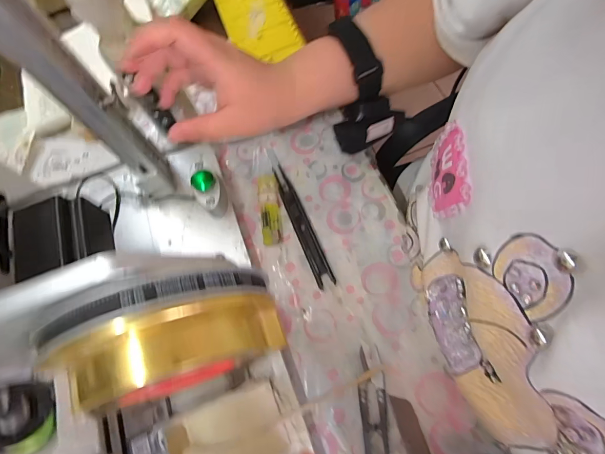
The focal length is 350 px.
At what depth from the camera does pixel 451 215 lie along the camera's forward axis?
0.256m

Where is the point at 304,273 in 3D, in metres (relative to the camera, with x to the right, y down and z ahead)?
(0.002, 0.047, 0.351)

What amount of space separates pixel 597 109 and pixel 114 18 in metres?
0.335

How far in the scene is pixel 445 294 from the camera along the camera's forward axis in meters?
0.289

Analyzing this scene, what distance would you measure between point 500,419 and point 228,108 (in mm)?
293

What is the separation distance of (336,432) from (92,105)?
321 millimetres

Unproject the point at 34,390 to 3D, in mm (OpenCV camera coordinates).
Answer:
(-117, 71, 155)

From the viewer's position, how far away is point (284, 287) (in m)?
0.350

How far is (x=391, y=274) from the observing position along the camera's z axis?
0.342 m

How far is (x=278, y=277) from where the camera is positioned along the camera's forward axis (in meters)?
0.355

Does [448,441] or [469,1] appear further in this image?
[448,441]

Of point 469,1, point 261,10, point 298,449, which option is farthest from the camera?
point 261,10

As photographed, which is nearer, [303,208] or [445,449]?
[445,449]

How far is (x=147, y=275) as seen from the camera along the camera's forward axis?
0.153 meters

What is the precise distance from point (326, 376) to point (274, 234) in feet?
0.479

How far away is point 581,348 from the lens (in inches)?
6.84

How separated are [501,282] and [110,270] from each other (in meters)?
0.219

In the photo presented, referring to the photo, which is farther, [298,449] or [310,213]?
[310,213]

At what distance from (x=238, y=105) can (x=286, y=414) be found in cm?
24.7

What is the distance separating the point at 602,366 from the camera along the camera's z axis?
0.536ft

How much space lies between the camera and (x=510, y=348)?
0.213 metres

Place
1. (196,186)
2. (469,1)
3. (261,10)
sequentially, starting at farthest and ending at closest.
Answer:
(261,10), (196,186), (469,1)

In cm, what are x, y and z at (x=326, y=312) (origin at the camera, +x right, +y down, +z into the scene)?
(2.3, 8.1, 33.7)
